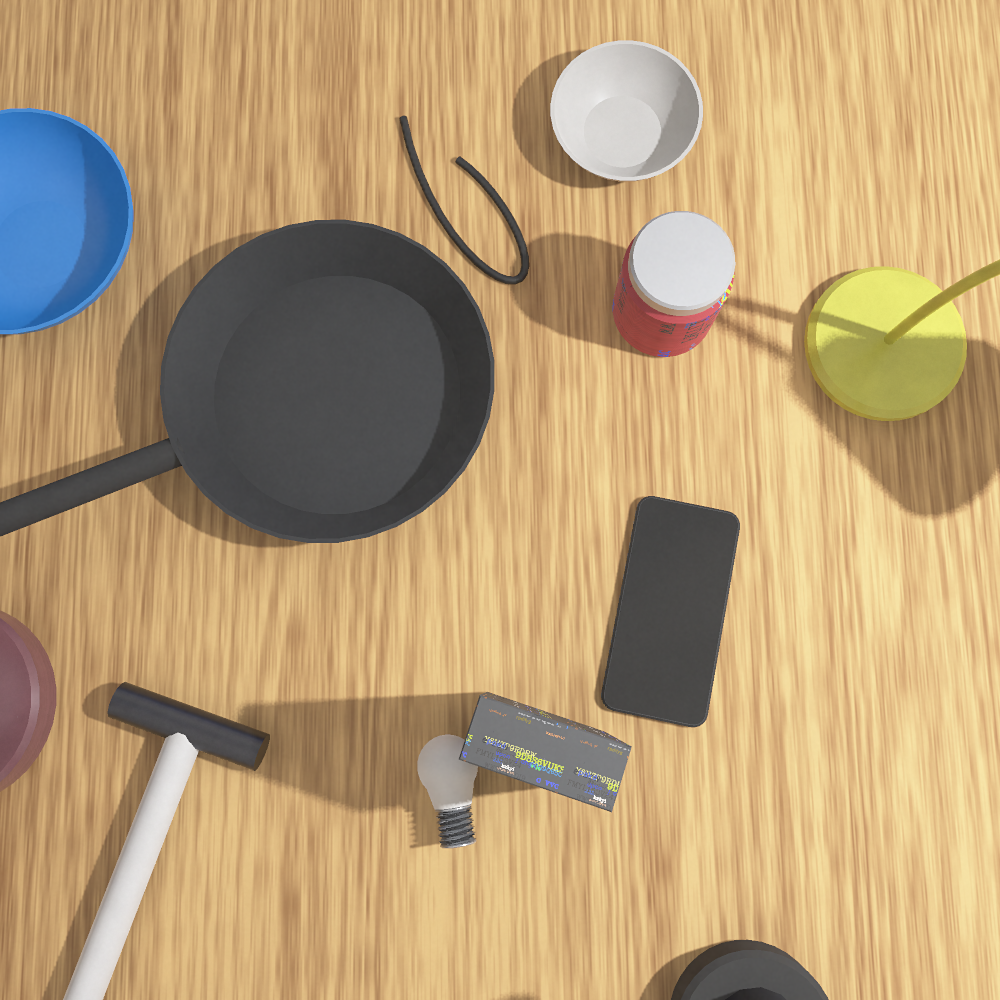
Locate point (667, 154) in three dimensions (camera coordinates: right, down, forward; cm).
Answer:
(12.9, -26.7, 80.3)

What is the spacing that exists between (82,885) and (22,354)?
39.4 centimetres

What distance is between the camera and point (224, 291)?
2.533ft

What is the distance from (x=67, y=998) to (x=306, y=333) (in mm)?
491

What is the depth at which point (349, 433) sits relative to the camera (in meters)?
0.779

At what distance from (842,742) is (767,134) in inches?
18.43

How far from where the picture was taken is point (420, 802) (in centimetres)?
73.6

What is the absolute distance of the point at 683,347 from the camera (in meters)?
0.767

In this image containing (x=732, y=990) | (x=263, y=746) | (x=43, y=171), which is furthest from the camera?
(x=43, y=171)

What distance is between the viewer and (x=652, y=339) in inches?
29.56

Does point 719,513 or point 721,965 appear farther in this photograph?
point 719,513

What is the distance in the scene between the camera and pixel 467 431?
0.754 metres

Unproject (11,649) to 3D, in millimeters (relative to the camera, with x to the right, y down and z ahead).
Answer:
(-339, 104, 724)

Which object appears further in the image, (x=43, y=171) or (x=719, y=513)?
(x=43, y=171)

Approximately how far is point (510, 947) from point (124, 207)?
0.608 meters

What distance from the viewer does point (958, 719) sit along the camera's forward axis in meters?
0.741

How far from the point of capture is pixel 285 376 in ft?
2.581
